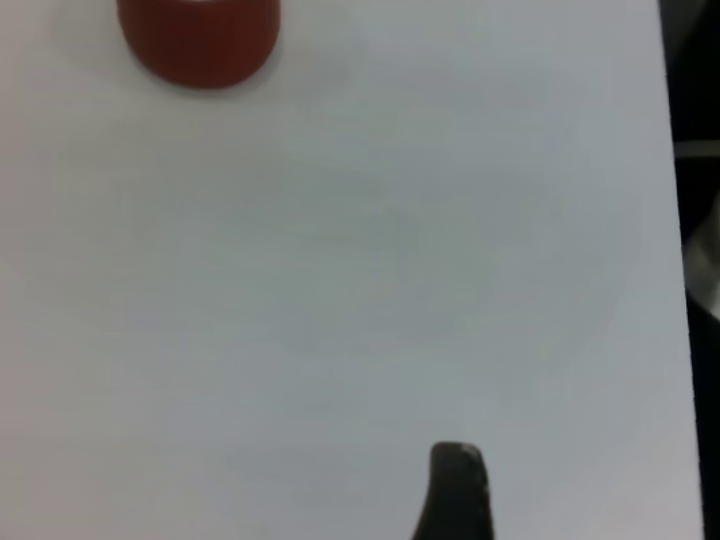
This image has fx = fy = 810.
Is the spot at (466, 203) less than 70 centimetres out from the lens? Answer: yes
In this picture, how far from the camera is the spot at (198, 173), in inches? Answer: approximately 19.3 inches
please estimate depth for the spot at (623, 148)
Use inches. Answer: approximately 21.2 inches
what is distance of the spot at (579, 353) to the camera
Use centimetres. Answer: approximately 48.8 centimetres
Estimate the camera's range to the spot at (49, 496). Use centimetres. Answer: approximately 41.9 centimetres
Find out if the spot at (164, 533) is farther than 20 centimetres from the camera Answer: yes
